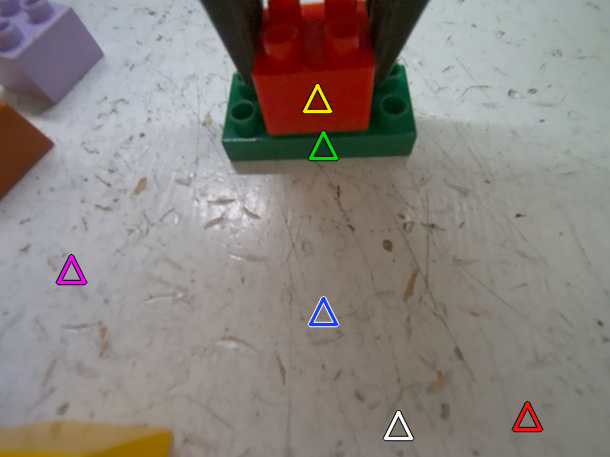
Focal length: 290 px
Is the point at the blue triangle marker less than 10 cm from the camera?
yes
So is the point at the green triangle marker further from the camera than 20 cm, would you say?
no
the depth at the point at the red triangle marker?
6.4 cm
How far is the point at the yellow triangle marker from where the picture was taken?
7.8 cm
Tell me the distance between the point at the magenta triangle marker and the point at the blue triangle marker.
7.7 cm
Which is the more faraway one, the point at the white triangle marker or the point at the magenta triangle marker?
the point at the magenta triangle marker
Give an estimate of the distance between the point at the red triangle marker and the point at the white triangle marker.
3.0 cm
